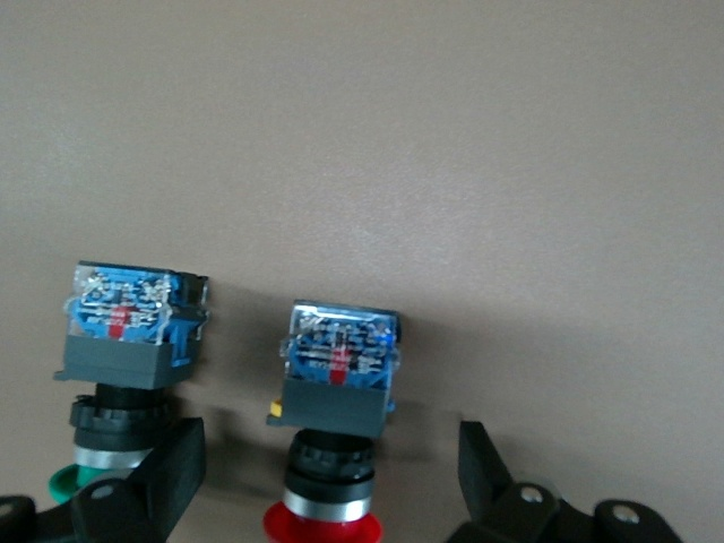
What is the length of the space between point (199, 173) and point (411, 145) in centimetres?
8.2

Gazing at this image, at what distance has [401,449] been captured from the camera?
0.161m

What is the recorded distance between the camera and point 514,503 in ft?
0.334

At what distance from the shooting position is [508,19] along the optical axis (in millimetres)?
160

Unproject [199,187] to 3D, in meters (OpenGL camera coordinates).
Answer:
(-0.064, 0.033, -0.169)

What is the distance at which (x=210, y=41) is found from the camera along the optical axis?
6.70 inches

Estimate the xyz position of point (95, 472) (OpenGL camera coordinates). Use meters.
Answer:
(-0.087, -0.064, -0.139)

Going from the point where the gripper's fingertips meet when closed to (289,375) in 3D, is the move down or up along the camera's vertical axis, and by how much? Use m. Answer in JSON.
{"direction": "up", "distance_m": 0.028}

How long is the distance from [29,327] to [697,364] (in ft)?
0.828

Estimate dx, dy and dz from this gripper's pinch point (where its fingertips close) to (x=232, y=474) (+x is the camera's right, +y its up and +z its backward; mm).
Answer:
(-40, -17, -2)

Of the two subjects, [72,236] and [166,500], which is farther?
[72,236]

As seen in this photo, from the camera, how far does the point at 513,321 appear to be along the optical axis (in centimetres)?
15.8

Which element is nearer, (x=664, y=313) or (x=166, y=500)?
(x=166, y=500)

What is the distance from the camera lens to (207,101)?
170 millimetres

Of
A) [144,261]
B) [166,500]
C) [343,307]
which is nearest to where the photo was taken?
[166,500]

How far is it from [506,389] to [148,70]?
18.4 cm

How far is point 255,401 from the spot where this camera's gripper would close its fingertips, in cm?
3.3

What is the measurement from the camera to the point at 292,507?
0.137 meters

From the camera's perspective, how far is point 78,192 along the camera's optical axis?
17.4 cm

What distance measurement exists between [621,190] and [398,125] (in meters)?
0.084

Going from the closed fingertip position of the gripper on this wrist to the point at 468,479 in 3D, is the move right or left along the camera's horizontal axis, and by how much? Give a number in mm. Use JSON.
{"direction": "right", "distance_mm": 43}

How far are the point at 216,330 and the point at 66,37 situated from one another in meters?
0.134

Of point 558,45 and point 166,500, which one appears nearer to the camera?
point 166,500

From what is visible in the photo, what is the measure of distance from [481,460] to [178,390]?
11.5 centimetres

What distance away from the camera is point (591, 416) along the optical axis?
15.5cm

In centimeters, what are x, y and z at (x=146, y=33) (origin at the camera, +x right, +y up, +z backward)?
(-8.7, 9.6, -17.3)

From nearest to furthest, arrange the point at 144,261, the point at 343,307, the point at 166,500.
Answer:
the point at 166,500 → the point at 343,307 → the point at 144,261
